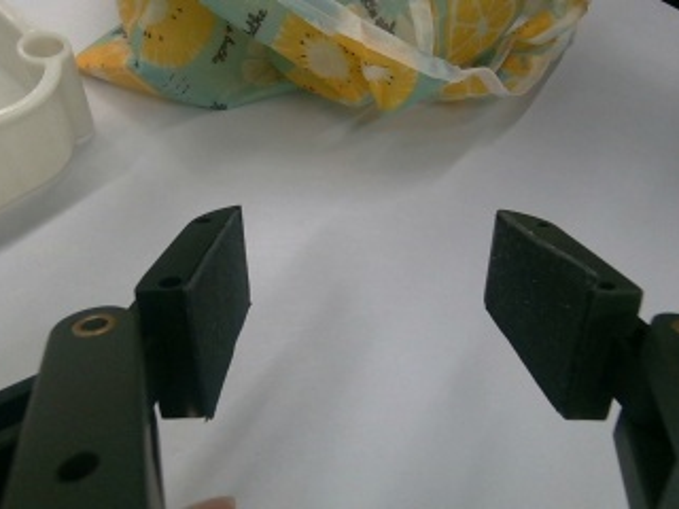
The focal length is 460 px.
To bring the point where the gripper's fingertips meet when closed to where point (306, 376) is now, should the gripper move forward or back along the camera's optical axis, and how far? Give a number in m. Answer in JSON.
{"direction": "forward", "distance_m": 0.048}

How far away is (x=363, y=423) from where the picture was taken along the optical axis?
5.95 inches

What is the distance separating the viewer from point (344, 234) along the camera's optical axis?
191mm

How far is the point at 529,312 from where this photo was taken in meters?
0.094

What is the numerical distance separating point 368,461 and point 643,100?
29.5 cm

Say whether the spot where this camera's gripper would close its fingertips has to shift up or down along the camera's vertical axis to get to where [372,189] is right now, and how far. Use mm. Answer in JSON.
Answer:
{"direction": "up", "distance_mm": 25}

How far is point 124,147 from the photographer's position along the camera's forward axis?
0.626 ft

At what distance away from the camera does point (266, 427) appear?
14.4cm

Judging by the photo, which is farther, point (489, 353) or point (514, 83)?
point (514, 83)

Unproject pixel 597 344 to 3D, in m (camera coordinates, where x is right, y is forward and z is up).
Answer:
(0.044, 0.079, -0.015)

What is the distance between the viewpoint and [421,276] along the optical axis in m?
0.188

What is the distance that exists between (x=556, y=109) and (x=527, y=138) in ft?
0.134

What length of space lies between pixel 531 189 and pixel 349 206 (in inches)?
3.86

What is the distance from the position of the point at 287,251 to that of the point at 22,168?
0.317 feet

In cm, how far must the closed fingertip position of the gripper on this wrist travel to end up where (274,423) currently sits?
7.3

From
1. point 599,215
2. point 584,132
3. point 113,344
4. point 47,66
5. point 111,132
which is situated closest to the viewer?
point 113,344

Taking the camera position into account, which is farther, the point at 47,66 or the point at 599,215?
the point at 599,215

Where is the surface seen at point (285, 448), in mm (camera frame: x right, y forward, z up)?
(-17, 142, -60)

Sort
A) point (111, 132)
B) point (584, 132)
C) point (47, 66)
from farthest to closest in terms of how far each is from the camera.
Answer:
point (584, 132)
point (111, 132)
point (47, 66)

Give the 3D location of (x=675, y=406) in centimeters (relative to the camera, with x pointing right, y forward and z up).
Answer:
(4.4, 6.0, -2.0)

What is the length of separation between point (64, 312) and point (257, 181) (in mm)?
88

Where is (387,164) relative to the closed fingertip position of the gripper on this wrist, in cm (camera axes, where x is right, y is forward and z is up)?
(1.8, 11.1, 3.8)

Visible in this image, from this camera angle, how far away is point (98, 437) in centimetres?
5.3

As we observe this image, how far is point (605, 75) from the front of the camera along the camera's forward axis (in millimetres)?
306

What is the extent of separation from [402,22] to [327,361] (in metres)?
0.142

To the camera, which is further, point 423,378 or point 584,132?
point 584,132

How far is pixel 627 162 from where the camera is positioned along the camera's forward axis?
0.260 meters
